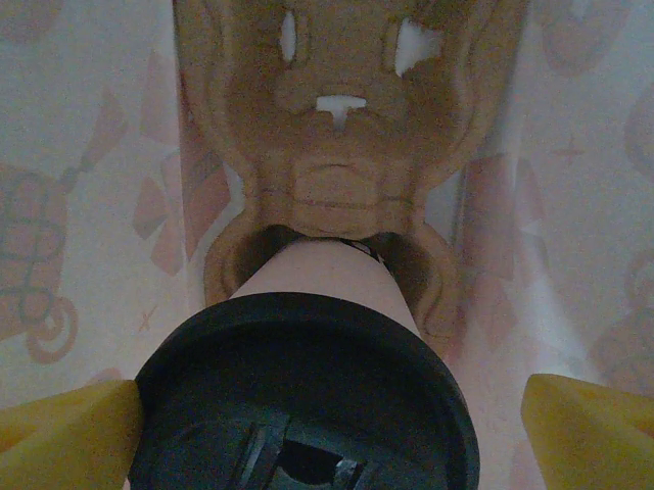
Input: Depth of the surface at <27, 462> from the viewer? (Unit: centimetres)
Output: That's 6.1 cm.
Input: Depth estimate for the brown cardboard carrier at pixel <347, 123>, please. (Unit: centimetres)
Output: Its depth is about 16.7 cm.
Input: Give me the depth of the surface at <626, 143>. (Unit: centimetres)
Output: The surface at <626, 143> sits about 8.6 cm away.
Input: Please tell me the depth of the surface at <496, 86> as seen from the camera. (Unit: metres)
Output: Looks like 0.132 m.
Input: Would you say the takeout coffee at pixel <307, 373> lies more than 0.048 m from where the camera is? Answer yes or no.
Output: yes
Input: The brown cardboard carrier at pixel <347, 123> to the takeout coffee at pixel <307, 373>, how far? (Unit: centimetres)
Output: The distance is about 11.8 cm.
